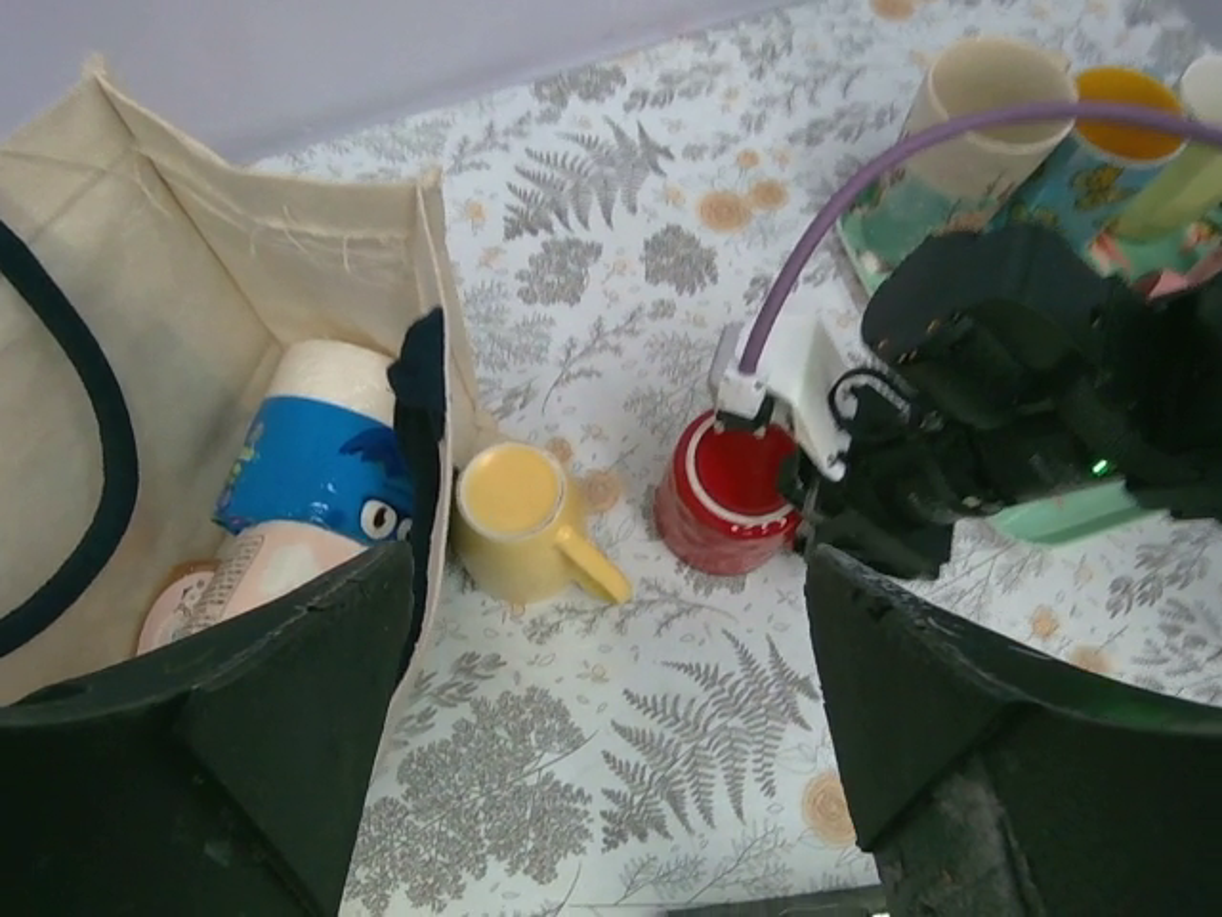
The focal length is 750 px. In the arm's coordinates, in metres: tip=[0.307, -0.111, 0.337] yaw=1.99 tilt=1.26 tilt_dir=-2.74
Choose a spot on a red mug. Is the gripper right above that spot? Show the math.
Red mug: pixel (722, 516)
Going straight down, the gripper lands at: (583, 705)
Error right in the image: about 0.072 m
Error up in the image: about 0.090 m
Image right, in the arm's axes = (cos(yaw), sin(yaw)) = (cos(1.99), sin(1.99)) = (-0.407, 0.913)
Image up, in the arm's axes = (-sin(yaw), cos(yaw)) = (-0.913, -0.407)
Move = error right * image right + error up * image up = 0.072 * (-0.407, 0.913) + 0.090 * (-0.913, -0.407) = (-0.111, 0.029) m
New position = tip + move = (0.307, -0.111) + (-0.111, 0.029) = (0.196, -0.082) m
Length of the move = sqrt((-0.111)^2 + 0.029^2) = 0.115 m
Lined up (within 0.02 m)? 0.115 >= 0.02, so no
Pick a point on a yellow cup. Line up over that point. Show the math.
Yellow cup: pixel (524, 545)
Going straight down, the gripper lands at: (583, 705)
Error right in the image: about -0.033 m
Error up in the image: about 0.068 m
Image right, in the arm's axes = (cos(yaw), sin(yaw)) = (cos(1.99), sin(1.99)) = (-0.407, 0.913)
Image up, in the arm's axes = (-sin(yaw), cos(yaw)) = (-0.913, -0.407)
Move = error right * image right + error up * image up = -0.033 * (-0.407, 0.913) + 0.068 * (-0.913, -0.407) = (-0.049, -0.058) m
New position = tip + move = (0.307, -0.111) + (-0.049, -0.058) = (0.258, -0.169) m
Length of the move = sqrt((-0.049)^2 + (-0.058)^2) = 0.076 m
Lined up to begin with (within 0.02 m)? 0.076 >= 0.02, so no
